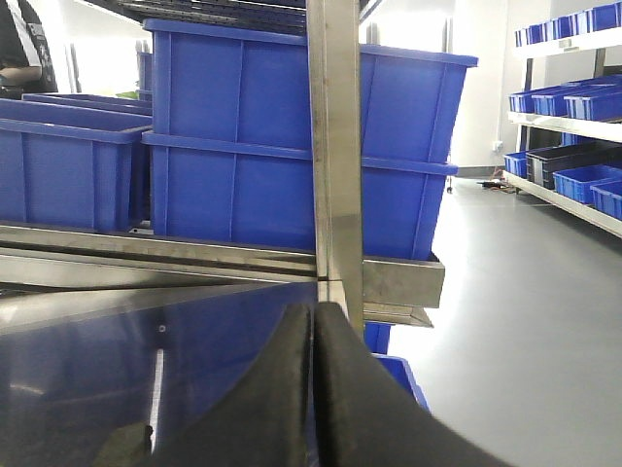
less depth (point (328, 386) vs point (119, 196)):
point (328, 386)
point (328, 197) observed depth (cm):
66.6
point (438, 301) vs point (125, 359) closest:
point (125, 359)
